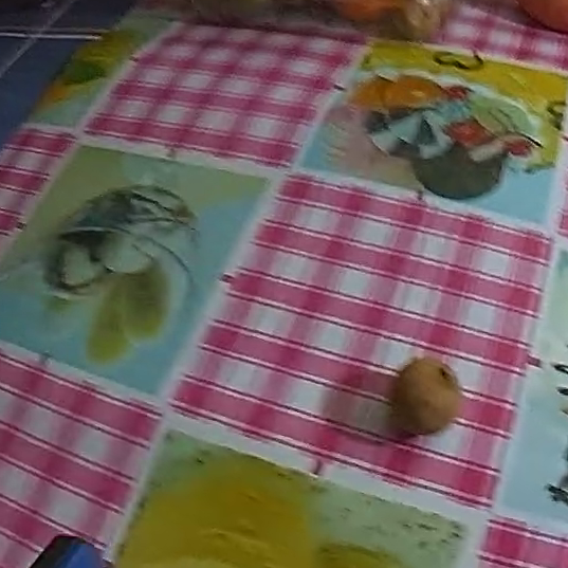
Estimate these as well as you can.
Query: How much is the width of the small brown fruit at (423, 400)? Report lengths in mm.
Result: About 25 mm across.
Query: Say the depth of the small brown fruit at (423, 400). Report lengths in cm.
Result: The small brown fruit at (423, 400) sits about 21.4 cm away.
